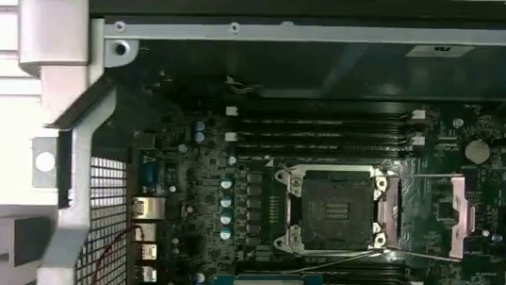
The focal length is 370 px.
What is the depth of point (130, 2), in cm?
15.9
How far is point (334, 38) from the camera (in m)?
0.161
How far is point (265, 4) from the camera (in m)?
0.159
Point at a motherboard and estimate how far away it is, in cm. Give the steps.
Position in the image: (377, 198)
Edges: (137, 234), (505, 241)
Apparent size = √((505 − 137)² + (241 − 234)²) = 368 px
Physical size ≈ 30.2 cm
Depth = focal length × physical size ÷ apparent size = 370 × 30.2 ÷ 368 = 30.4 cm
